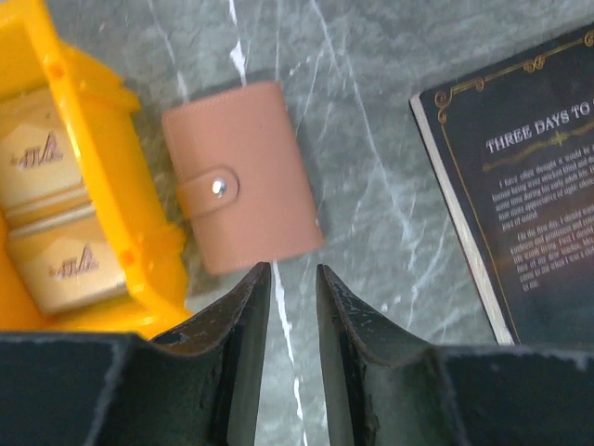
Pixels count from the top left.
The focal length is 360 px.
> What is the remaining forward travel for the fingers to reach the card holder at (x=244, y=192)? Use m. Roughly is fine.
0.07 m
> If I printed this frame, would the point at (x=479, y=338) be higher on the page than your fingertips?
no
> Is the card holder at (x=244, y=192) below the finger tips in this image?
no
